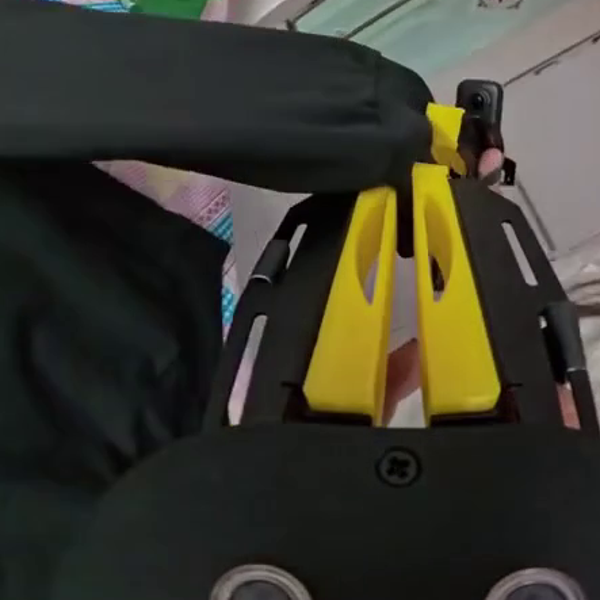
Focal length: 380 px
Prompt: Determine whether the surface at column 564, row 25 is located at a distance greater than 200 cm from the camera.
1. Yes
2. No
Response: 2

